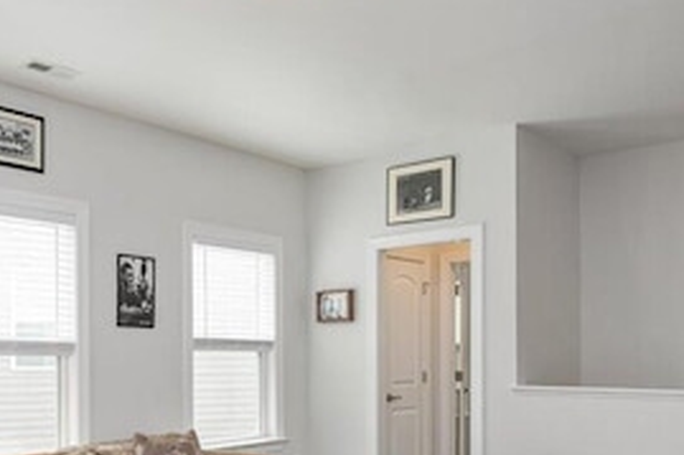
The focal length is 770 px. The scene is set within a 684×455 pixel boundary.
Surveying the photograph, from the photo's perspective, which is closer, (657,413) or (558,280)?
(657,413)

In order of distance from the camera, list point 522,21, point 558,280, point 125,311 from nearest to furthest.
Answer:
1. point 522,21
2. point 125,311
3. point 558,280

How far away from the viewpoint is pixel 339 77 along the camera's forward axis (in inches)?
171

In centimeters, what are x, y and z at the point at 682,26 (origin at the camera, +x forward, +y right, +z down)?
(397, 147, -86)

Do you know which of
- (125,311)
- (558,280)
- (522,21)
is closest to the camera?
(522,21)

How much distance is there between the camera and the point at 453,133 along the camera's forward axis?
554cm

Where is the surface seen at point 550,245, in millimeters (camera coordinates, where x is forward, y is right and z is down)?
(5744, 1400, 163)

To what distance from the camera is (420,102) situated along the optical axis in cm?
484

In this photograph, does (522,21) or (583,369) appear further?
(583,369)

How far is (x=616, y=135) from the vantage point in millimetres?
5732

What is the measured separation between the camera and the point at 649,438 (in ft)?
15.1

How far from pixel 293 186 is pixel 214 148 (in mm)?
909

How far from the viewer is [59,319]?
422 centimetres

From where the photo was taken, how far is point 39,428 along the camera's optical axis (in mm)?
4017

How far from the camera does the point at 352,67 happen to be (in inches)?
166

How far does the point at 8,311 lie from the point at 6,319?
0.05 m

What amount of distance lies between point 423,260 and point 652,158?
1.77 m

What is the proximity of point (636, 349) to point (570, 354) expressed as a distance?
434 millimetres

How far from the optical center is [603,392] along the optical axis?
4807 millimetres

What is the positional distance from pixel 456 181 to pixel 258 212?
1408 millimetres

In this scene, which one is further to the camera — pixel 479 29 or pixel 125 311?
pixel 125 311

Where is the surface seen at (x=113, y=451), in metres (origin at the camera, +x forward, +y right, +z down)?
(4.03, -1.28, 1.25)

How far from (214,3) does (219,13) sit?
101 millimetres
